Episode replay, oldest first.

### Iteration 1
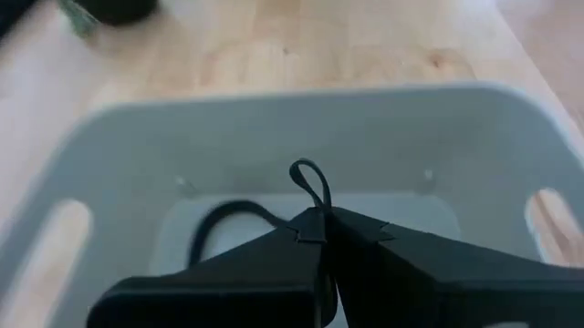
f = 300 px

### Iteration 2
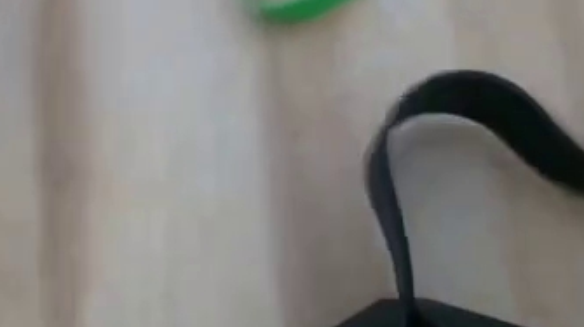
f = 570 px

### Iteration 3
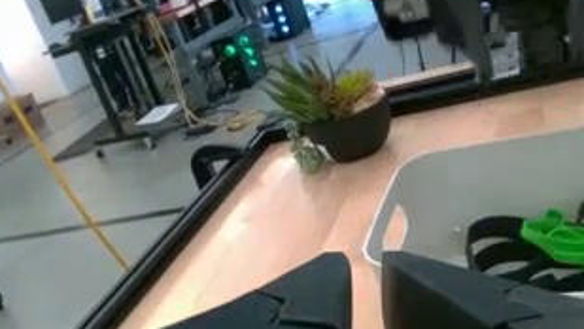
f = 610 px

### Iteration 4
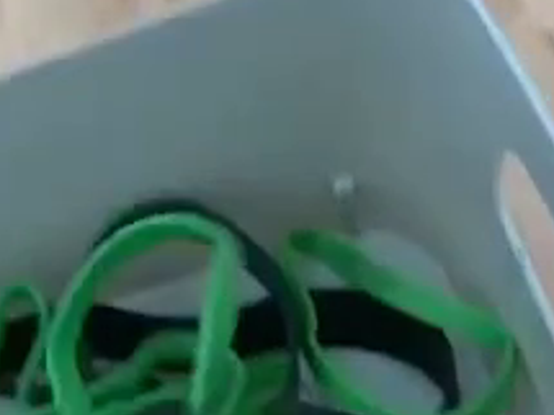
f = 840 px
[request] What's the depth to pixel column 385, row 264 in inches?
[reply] approximately 7.5 inches
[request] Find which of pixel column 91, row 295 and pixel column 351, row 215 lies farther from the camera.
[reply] pixel column 351, row 215
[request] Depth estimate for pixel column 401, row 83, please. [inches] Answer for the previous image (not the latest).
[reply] approximately 32.1 inches
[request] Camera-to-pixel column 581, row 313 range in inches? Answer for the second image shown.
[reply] approximately 4.2 inches
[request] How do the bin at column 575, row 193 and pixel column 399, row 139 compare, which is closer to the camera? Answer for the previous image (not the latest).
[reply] the bin at column 575, row 193
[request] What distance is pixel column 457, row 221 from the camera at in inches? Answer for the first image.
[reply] approximately 6.4 inches
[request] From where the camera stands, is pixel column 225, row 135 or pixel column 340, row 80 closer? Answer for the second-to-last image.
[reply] pixel column 340, row 80
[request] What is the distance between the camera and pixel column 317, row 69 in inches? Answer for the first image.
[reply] approximately 10.1 inches
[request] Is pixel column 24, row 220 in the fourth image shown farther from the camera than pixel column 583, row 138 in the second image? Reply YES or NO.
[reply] YES
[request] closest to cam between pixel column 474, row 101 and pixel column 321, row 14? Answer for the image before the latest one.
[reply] pixel column 474, row 101
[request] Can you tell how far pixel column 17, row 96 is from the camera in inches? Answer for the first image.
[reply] approximately 11.1 inches
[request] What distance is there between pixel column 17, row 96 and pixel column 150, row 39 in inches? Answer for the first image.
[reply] approximately 5.3 inches
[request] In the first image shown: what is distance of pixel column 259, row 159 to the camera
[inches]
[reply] approximately 6.1 inches
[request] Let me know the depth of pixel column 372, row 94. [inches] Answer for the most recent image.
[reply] approximately 6.7 inches
